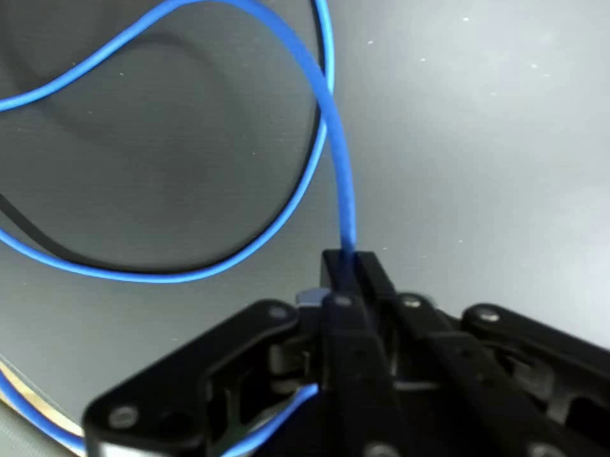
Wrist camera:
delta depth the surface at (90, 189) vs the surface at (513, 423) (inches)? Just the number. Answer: 8.9
